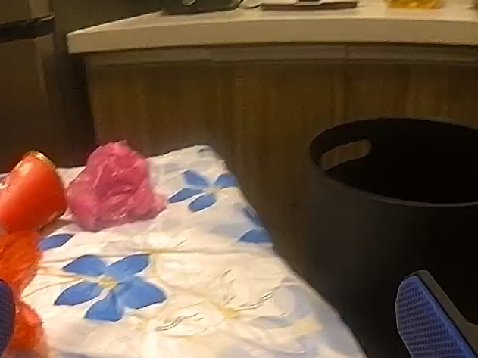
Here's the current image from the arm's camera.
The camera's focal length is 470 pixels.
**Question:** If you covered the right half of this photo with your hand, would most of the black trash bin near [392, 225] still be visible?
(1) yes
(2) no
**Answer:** (2)

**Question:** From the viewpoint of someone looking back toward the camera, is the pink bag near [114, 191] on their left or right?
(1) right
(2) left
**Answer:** (1)

